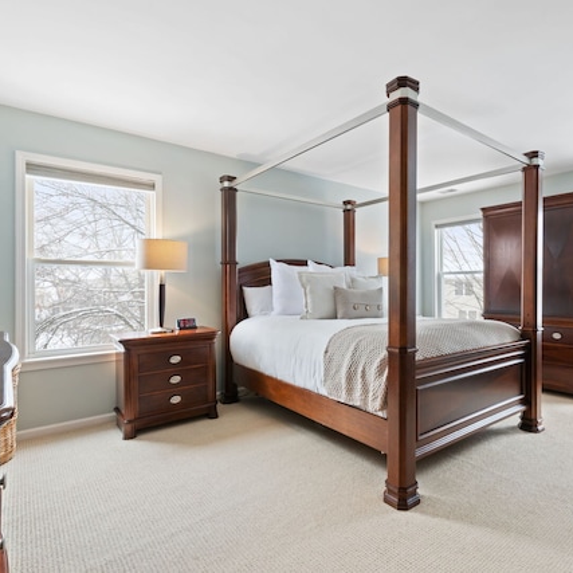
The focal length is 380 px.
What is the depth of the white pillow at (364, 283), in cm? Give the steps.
Opposite edges: (349, 282), (382, 283)
Real span: about 30.9 cm
Span in pixels = sqrt((382 - 349)^2 + (283 - 282)^2) = 33 px
Distance = focal length * real span / span in pixels = 380 * 30.9 / 33 = 355.8 cm
